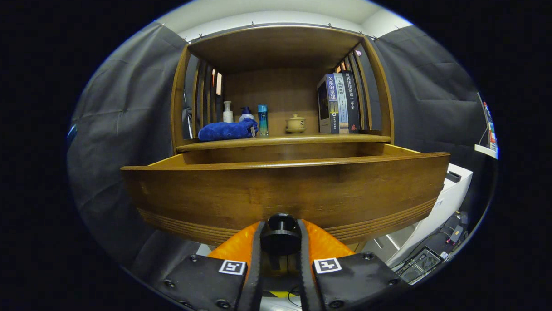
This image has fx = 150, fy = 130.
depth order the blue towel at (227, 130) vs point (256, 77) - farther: point (256, 77)
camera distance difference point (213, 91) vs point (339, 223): 39.7 cm
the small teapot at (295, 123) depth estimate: 56.5 cm
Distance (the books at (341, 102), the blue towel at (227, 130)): 38.4 cm
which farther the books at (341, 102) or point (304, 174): the books at (341, 102)
